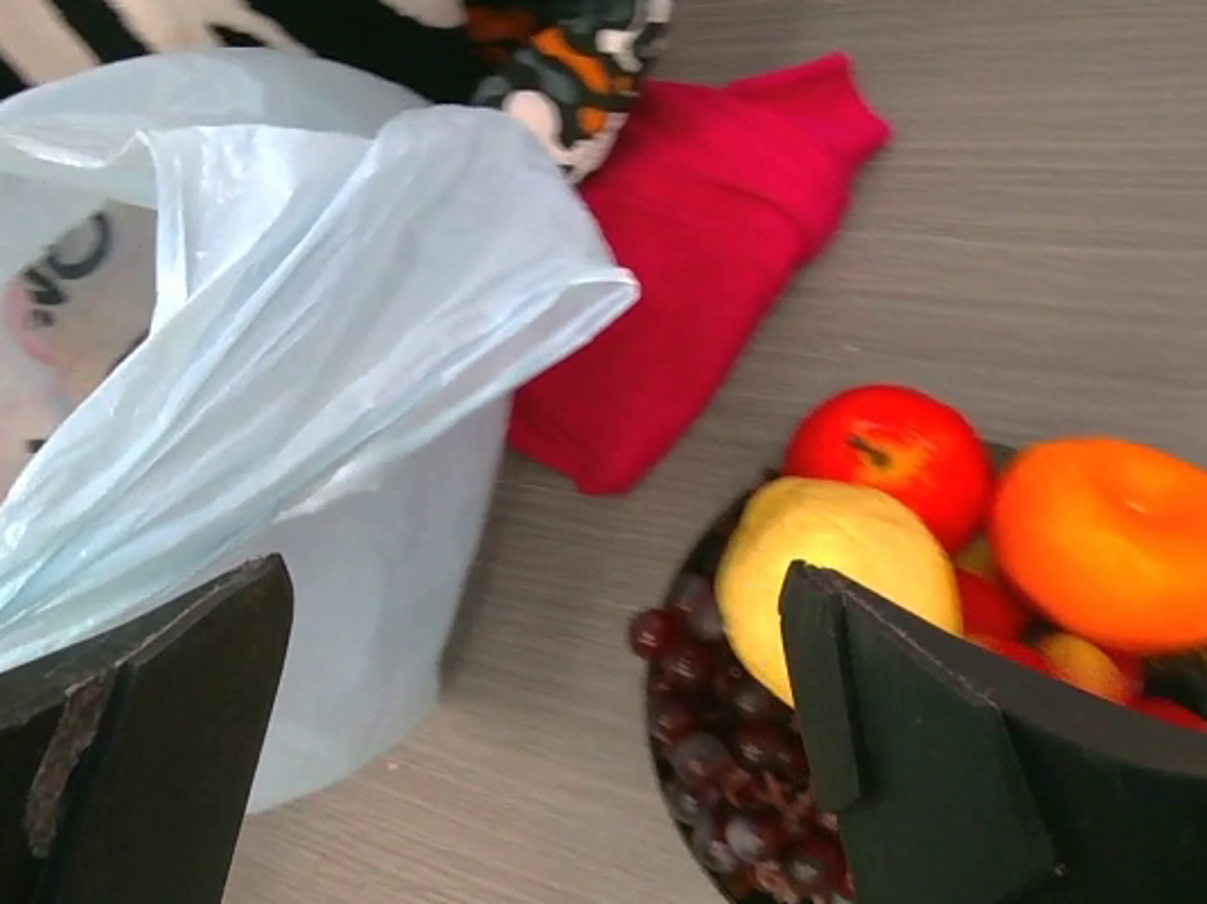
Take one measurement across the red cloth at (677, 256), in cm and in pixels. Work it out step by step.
Physical span ≈ 23.9 cm
Opposite edges: (549, 464), (795, 68)
Span in pixels = √((795 - 549)² + (464 - 68)²) = 466 px
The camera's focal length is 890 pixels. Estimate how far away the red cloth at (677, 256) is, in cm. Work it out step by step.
Distance = focal length × physical span / span in pixels = 890 × 23.9 / 466 = 45.6 cm
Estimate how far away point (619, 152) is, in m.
0.48
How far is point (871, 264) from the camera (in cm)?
44.7
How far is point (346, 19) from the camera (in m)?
0.37
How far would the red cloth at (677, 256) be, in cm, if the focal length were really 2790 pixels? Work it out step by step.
Distance = focal length × physical span / span in pixels = 2790 × 23.9 / 466 = 143.1 cm
